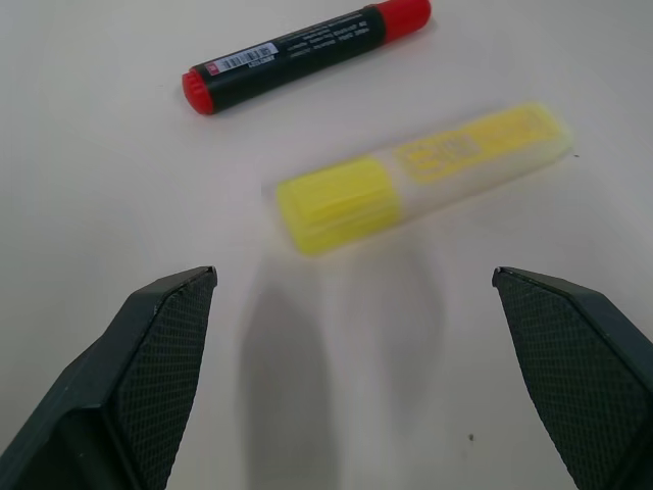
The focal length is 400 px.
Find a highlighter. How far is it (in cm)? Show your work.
Location: (417, 174)
Endpoints: (413, 141), (435, 207)
Apparent span = √((435 - 413)² + (207 - 141)²) = 70 px
True span ≈ 2.5 cm
Depth = focal length × true span / apparent span = 400 × 2.5 / 70 = 14.3 cm
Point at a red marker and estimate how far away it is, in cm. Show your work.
Location: (305, 51)
Endpoints: (301, 30), (315, 72)
Apparent span = √((315 - 301)² + (72 - 30)²) = 44 px
True span ≈ 1.8 cm
Depth = focal length × true span / apparent span = 400 × 1.8 / 44 = 16.4 cm
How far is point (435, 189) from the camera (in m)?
0.137
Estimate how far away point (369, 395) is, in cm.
10.8
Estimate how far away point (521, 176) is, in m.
0.142
